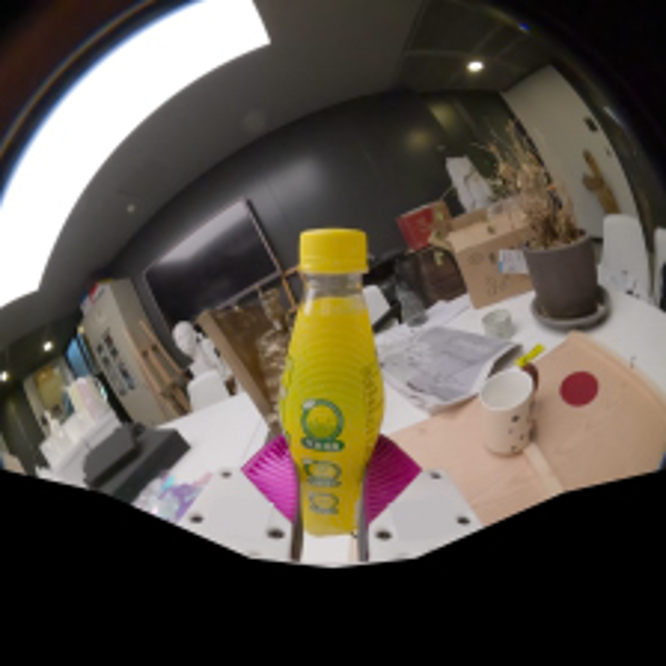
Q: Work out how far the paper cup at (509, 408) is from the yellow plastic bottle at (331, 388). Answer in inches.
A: distance from the paper cup at (509, 408) to the yellow plastic bottle at (331, 388) is roughly 11.1 inches
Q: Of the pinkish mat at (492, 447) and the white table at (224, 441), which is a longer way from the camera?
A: Depth comparison of the pinkish mat at (492, 447) and the white table at (224, 441): the farther is the white table.
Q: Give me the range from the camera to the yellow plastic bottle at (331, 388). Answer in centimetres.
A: Looking through the camera, the yellow plastic bottle at (331, 388) is about 9.7 centimetres away.
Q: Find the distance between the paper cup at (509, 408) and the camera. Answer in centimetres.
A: Measured from the camera, the paper cup at (509, 408) is 25.7 centimetres away.
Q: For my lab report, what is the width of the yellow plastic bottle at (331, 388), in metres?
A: The width across the yellow plastic bottle at (331, 388) works out to 0.042 metres.
